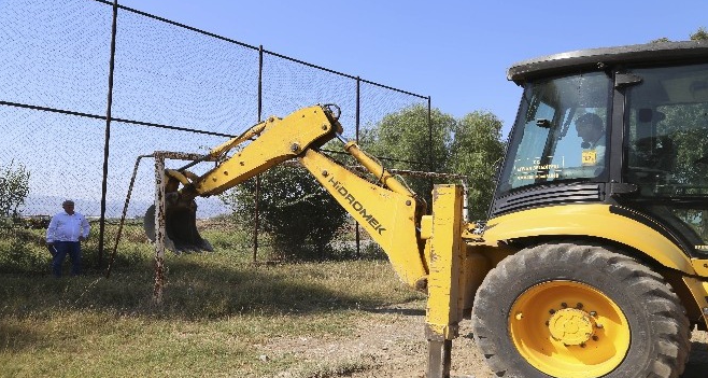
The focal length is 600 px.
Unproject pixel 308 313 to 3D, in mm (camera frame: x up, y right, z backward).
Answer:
(-1553, -569, -7471)

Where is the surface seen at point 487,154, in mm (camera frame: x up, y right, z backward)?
(1692, 6582, -29517)

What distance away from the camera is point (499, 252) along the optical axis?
485 centimetres

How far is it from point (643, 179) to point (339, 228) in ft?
34.8

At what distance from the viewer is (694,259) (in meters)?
3.91

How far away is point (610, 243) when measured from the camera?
160 inches

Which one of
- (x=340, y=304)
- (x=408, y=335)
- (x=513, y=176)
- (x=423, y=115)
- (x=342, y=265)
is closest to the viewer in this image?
(x=513, y=176)

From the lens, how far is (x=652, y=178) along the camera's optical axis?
4082 mm

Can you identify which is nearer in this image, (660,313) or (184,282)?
(660,313)

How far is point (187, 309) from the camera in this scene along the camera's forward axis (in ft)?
23.5

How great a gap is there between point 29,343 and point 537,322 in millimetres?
4430

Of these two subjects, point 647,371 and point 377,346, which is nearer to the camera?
point 647,371

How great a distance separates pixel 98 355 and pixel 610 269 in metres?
4.19

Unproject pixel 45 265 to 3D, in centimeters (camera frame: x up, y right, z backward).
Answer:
(-116, -468, -912)

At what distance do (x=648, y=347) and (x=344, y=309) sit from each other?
4.61 m

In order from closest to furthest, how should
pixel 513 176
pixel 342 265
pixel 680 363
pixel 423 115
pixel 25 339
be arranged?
1. pixel 680 363
2. pixel 513 176
3. pixel 25 339
4. pixel 342 265
5. pixel 423 115

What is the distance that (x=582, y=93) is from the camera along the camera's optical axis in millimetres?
4423

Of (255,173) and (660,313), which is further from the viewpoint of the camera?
(255,173)

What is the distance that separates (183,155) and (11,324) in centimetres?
272

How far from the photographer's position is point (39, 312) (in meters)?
6.35

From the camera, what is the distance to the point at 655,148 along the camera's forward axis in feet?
13.5

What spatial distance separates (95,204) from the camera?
8.74m

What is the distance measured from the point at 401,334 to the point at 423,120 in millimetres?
22181
